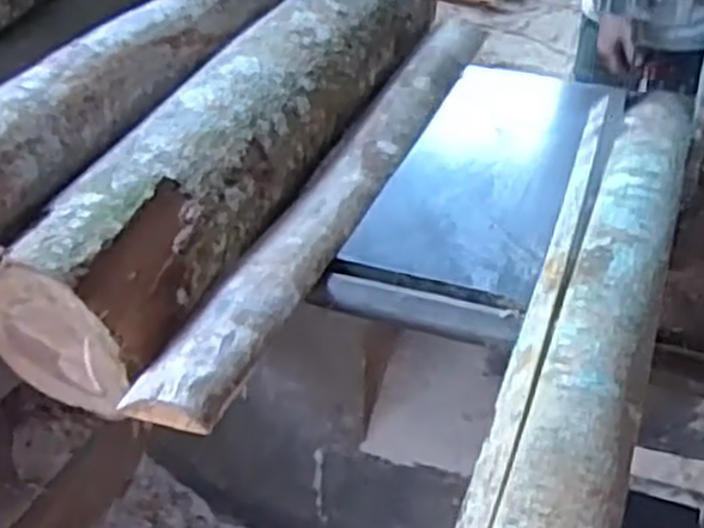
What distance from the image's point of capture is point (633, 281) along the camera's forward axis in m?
0.90

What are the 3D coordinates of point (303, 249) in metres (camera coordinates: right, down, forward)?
(-0.062, -0.019, 1.150)

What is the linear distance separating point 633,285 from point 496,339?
0.671ft

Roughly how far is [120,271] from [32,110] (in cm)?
25.3

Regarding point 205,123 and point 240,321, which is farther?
point 205,123

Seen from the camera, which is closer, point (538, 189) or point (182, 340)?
point (182, 340)

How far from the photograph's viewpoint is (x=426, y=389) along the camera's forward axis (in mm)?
1415

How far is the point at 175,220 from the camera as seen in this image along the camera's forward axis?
42.87 inches

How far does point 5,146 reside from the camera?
103.5cm

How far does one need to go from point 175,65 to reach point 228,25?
0.16 meters

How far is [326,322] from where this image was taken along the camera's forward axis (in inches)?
50.67

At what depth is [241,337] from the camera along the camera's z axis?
1.02 meters

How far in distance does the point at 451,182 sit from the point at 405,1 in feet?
1.68

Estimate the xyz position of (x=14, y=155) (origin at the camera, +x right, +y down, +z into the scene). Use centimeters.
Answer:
(-39.5, -12.7, 104.0)

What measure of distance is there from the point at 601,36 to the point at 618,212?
924 millimetres

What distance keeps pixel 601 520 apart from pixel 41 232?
65.3cm

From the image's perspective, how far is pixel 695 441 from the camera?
50.90 inches

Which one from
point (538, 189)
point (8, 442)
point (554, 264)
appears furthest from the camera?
point (8, 442)

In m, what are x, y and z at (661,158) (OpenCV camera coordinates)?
(0.381, -0.130, 1.108)

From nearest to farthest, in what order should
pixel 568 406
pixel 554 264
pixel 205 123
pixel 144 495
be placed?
pixel 568 406 → pixel 554 264 → pixel 205 123 → pixel 144 495

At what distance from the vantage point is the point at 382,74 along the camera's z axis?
158.6 cm

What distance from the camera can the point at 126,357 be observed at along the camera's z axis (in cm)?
98.1

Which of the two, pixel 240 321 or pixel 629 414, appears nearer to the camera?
pixel 629 414
